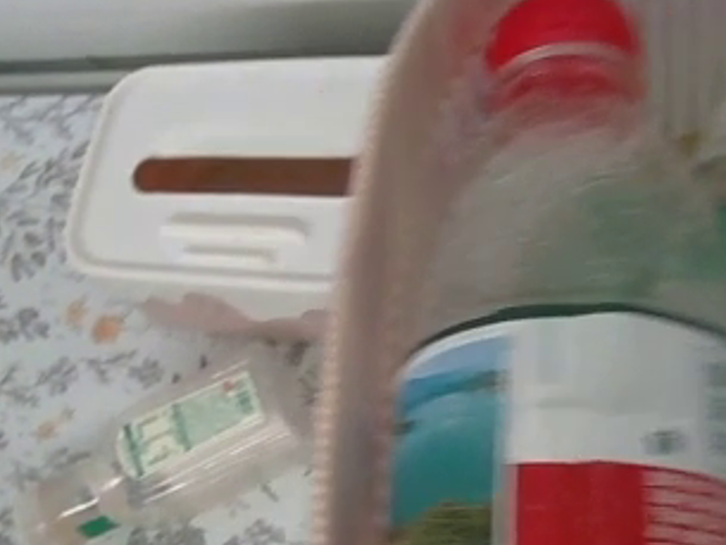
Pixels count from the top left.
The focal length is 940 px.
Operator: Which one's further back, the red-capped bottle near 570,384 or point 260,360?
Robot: Point 260,360
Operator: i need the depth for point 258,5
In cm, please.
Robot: Roughly 59.4 cm
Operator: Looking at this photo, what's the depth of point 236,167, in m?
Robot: Roughly 0.472 m
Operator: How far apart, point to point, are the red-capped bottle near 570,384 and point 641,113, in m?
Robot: Roughly 0.073 m
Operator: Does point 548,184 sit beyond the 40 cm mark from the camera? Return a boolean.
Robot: False
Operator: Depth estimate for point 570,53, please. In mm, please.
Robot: Roughly 203 mm
